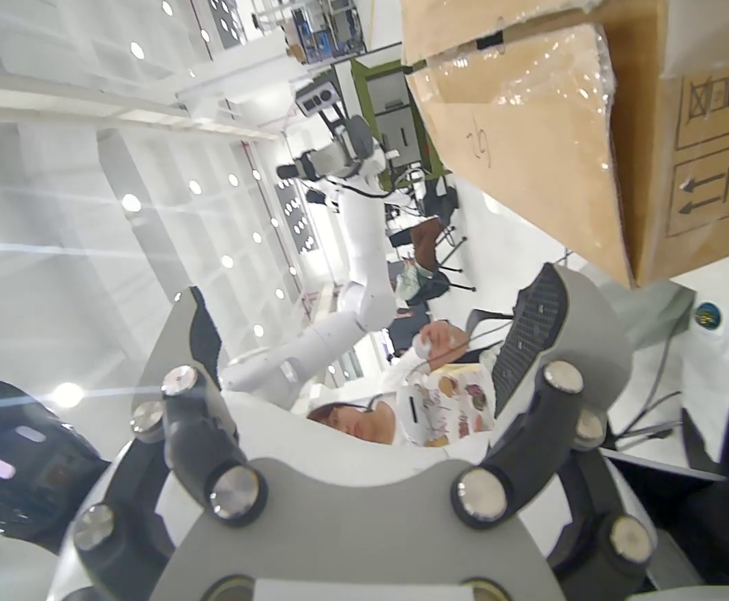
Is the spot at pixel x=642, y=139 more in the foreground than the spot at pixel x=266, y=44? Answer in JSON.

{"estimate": true}

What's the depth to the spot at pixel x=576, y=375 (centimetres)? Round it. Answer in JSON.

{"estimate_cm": 7}

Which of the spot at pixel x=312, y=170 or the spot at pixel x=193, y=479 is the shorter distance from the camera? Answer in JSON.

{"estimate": "spot at pixel x=193, y=479"}

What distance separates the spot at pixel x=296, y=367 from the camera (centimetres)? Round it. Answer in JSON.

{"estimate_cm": 67}

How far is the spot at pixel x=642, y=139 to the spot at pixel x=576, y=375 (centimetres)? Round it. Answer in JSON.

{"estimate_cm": 10}

